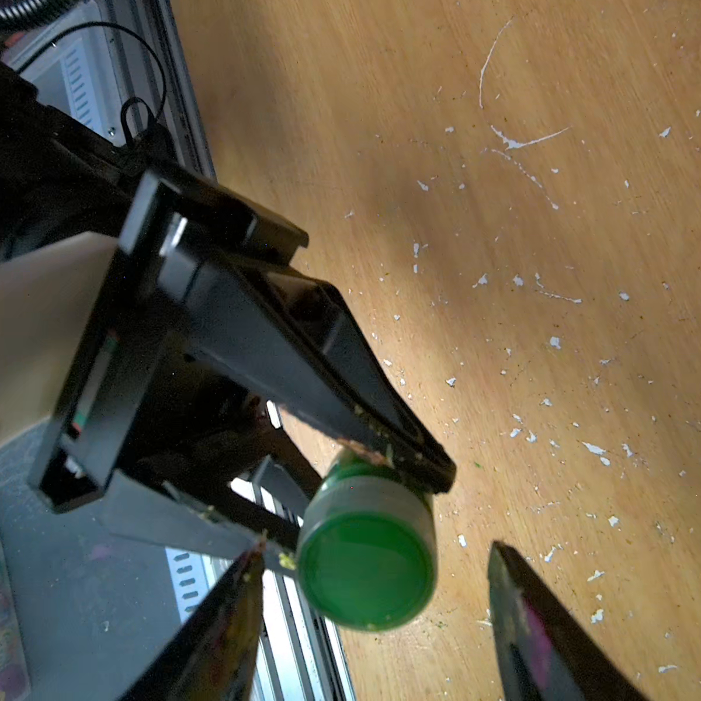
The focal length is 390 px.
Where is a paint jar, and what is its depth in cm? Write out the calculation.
Position in the image: (368, 541)
Edge pixels: (304, 520), (436, 575)
Apparent size = √((436 − 304)² + (575 − 520)²) = 143 px
Real size ≈ 3.2 cm
Distance from the camera = focal length × real size ÷ apparent size = 390 × 3.2 ÷ 143 = 8.7 cm
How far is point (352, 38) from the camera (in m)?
0.347
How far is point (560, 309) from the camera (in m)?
0.281
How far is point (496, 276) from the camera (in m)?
0.296
